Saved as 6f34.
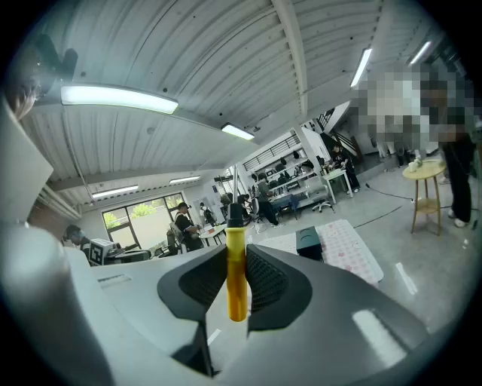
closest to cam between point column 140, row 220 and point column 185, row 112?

point column 185, row 112

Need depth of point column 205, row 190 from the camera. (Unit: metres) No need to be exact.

5.7

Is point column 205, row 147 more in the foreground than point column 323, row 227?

no

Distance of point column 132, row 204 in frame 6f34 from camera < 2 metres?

no

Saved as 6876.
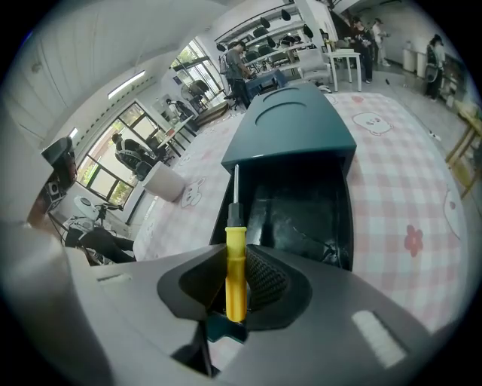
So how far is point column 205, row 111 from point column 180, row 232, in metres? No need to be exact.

5.4

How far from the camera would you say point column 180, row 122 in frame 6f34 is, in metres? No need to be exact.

1.7

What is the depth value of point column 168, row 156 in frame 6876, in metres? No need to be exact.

3.8

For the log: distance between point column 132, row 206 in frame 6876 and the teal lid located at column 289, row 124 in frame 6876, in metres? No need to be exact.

5.5

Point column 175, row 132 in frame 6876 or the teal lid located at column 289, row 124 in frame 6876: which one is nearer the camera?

teal lid located at column 289, row 124 in frame 6876

